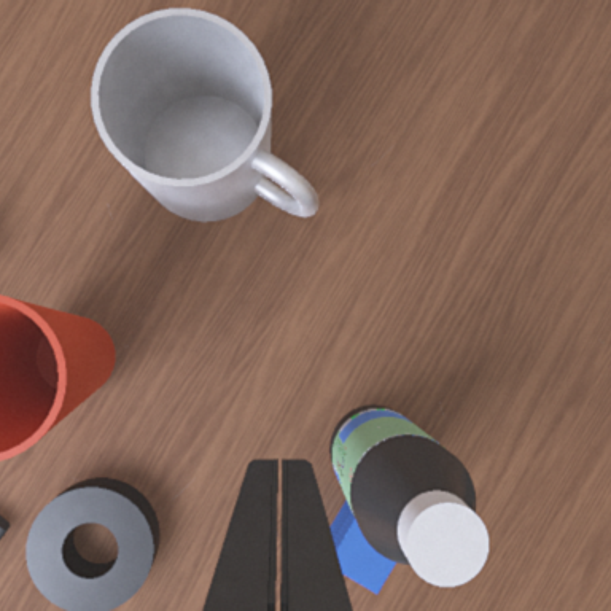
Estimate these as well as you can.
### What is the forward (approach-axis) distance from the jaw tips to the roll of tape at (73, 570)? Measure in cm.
Approx. 9.3 centimeters

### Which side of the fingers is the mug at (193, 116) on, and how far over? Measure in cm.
5.5 centimeters to the left

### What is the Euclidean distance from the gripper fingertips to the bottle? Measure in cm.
Approx. 9.9 centimeters

